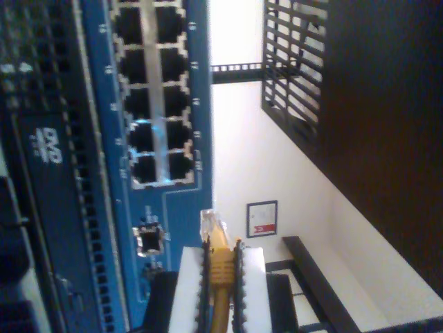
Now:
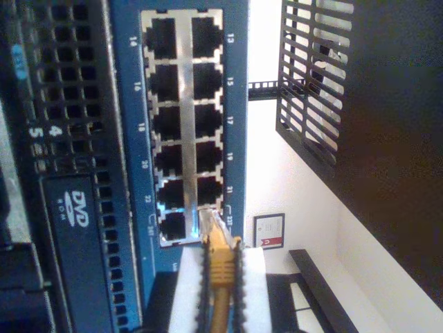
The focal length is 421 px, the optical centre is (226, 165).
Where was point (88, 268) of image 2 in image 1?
[62, 205]
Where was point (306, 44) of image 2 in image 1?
[288, 20]
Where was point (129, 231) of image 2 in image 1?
[101, 170]
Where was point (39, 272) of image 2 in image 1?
[15, 208]
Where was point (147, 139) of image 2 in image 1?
[115, 82]
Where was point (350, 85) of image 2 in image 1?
[328, 57]
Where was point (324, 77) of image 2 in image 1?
[305, 51]
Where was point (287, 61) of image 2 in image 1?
[271, 38]
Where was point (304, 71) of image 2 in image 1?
[287, 46]
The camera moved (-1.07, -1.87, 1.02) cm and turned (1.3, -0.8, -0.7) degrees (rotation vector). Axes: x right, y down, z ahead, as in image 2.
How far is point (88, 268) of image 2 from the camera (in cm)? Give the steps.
Same point in image 1: (62, 205)
Lens distortion: small
Without the rotation = (62, 205) rotated by (-1.3, 0.8, 0.7) degrees = (68, 212)
Disparity in y = 212 - 268 = -56 px
Pixels from centre = 212 - 165 = 47 px
Depth = (focal length * move down - pixels from centre * move ahead) / disparity = (421 * (-1.87) - 47 * 1.02) / (-56) = (-787.27 - 47.94) / (-56) = -835.21 / (-56) = 14.9 cm
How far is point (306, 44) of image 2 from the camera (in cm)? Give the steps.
Same point in image 1: (288, 20)
Lens distortion: small
Without the rotation = (288, 20) rotated by (-1.3, 0.8, 0.7) degrees = (295, 31)
Disparity in y = 31 - 44 = -13 px
Pixels from centre = 31 - 165 = -134 px
Depth = (focal length * move down - pixels from centre * move ahead) / disparity = (421 * (-1.87) - (-134) * 1.02) / (-13) = (-787.27 - (-136.68)) / (-13) = -650.59 / (-13) = 50.0 cm
